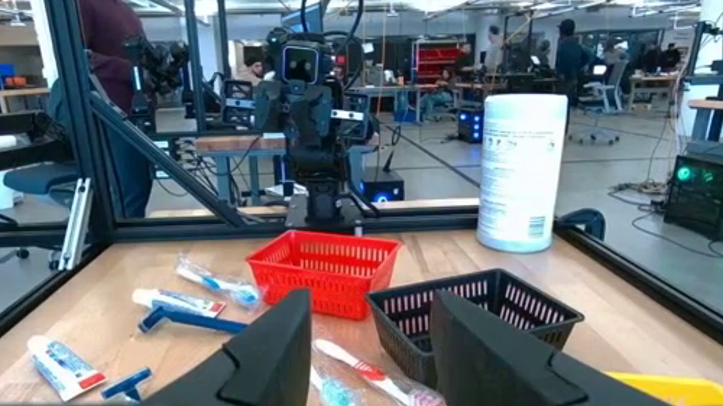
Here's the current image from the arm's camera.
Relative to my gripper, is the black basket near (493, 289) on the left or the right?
right
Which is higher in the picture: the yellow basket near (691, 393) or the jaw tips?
The jaw tips
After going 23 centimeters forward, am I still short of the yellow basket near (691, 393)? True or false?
False
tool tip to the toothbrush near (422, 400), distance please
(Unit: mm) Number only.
286
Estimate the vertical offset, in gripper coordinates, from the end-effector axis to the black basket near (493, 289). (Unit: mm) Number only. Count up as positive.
-167
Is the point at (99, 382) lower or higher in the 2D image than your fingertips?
Lower
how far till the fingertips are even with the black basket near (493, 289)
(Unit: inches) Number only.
13.0
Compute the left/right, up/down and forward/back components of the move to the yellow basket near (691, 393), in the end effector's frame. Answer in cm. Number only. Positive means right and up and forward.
+21.7, -14.4, +14.4
